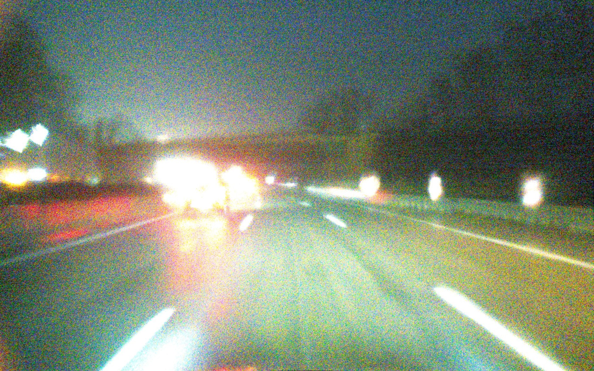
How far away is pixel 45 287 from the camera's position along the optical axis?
23.7 ft

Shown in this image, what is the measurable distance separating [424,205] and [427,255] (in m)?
19.2

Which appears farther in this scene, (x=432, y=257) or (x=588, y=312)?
(x=432, y=257)

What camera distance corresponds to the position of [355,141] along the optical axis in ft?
195

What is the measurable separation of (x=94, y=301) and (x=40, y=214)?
829cm

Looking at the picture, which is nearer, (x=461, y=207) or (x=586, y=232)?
(x=586, y=232)

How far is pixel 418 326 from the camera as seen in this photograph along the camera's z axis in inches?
218

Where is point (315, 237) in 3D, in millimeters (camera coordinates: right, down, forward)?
(415, 1575, 15096)

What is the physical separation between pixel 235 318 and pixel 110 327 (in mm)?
1381

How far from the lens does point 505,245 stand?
12.9 metres

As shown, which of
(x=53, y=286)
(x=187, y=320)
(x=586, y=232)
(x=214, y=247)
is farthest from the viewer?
(x=586, y=232)

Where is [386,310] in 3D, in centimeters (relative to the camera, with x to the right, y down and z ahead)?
(105, 151, 617)

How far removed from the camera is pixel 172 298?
22.1 ft

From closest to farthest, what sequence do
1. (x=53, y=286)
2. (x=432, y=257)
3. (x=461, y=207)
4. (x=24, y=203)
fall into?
(x=53, y=286), (x=432, y=257), (x=24, y=203), (x=461, y=207)

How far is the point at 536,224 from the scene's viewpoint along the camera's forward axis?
19.4 meters

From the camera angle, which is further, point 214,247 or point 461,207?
point 461,207

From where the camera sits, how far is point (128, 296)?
22.5 feet

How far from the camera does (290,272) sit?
343 inches

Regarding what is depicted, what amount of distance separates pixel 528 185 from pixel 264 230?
35.0 feet

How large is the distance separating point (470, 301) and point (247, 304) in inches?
115

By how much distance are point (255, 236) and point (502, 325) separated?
32.0 feet

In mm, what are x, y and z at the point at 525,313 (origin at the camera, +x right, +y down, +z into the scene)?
(2745, 1538, 6134)

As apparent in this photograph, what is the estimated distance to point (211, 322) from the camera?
18.7 ft
